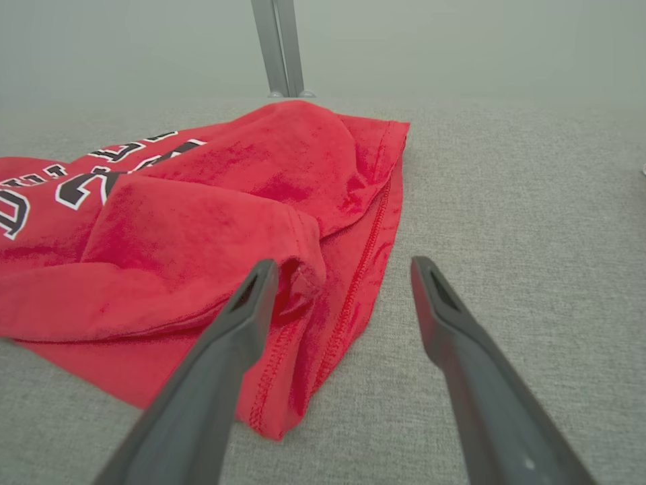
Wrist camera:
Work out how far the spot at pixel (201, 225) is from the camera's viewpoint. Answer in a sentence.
The spot at pixel (201, 225) is at a depth of 17.8 cm.

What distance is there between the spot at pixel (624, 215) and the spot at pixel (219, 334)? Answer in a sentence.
distance from the spot at pixel (624, 215) to the spot at pixel (219, 334) is roughly 26.8 cm

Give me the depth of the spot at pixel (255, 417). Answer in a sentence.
From the lens, the spot at pixel (255, 417) is about 13.2 cm away.

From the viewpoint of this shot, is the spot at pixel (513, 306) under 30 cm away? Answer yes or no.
Yes.

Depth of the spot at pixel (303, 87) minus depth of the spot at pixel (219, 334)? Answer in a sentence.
The front-to-back separation from the spot at pixel (219, 334) back to the spot at pixel (303, 87) is 61.3 cm.

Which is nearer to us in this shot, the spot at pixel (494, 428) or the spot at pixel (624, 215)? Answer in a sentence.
For the spot at pixel (494, 428) versus the spot at pixel (624, 215), closer to the camera is the spot at pixel (494, 428).

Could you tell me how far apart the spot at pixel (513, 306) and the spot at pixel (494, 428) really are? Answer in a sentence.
distance from the spot at pixel (513, 306) to the spot at pixel (494, 428) is roughly 13.6 cm

